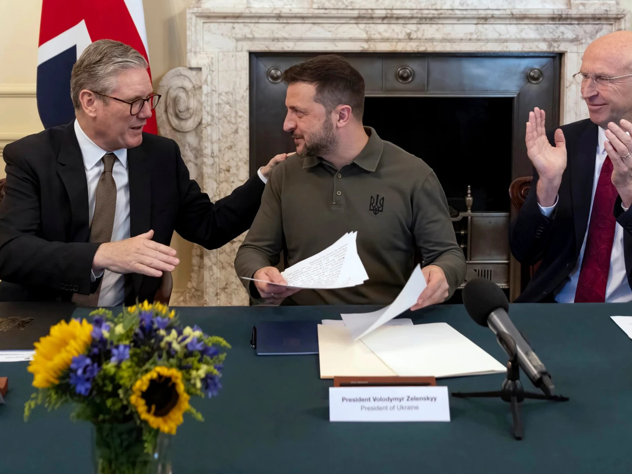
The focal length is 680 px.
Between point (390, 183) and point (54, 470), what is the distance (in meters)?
1.31

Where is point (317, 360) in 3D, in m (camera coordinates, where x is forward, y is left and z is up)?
(1.32, 0.00, -0.24)

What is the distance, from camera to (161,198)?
2.19 meters

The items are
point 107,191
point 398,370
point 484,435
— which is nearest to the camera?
point 484,435

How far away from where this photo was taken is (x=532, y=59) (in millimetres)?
3679

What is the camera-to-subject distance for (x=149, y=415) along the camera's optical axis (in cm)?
66

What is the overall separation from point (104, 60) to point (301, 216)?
76 cm

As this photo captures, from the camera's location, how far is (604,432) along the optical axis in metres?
1.00

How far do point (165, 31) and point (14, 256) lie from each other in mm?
2212

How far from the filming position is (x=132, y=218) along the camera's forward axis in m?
2.11

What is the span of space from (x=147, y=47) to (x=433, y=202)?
2056mm

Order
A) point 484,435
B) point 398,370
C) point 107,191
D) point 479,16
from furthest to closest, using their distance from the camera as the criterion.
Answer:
1. point 479,16
2. point 107,191
3. point 398,370
4. point 484,435

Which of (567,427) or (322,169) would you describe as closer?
(567,427)

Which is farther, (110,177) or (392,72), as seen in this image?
(392,72)

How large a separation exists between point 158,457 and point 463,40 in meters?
3.29

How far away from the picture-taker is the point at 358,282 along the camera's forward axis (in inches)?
56.5

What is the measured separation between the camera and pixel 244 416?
3.52ft

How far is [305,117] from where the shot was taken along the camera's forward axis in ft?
6.67

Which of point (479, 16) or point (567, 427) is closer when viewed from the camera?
point (567, 427)

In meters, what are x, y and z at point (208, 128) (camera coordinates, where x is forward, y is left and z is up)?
(3.67, 0.58, 0.59)

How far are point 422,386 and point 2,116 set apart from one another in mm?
3378

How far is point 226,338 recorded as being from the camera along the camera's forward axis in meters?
1.42

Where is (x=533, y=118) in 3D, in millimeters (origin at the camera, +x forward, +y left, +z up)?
(2017, -658, 359)
